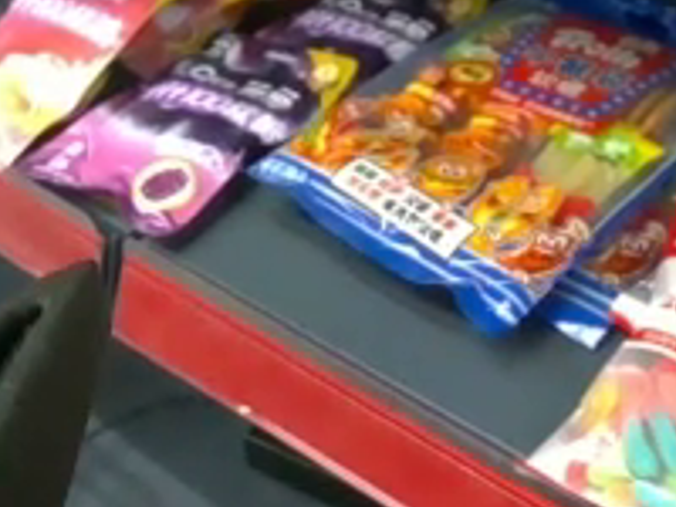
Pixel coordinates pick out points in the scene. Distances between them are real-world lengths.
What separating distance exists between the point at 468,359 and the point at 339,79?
0.671 ft

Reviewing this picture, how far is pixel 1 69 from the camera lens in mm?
656

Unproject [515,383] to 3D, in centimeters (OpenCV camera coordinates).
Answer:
(7.5, 5.4, 46.0)

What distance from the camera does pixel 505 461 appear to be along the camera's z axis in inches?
16.99

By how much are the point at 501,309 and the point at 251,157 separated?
0.181 metres

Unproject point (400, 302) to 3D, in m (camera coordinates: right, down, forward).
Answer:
(0.030, 0.022, 0.502)

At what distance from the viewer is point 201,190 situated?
0.557 meters

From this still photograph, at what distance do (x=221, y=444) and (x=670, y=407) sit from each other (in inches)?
24.96

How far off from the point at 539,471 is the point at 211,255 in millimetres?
202

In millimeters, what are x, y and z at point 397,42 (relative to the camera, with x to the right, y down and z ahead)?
(37, -118, 644)

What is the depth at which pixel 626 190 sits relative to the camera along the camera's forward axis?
0.498 m

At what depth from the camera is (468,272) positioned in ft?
1.533

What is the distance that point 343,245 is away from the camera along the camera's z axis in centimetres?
53.5

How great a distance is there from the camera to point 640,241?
495 mm

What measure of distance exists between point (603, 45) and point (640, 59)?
2.3 cm

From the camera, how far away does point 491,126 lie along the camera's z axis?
1.759ft

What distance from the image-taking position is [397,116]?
0.551m
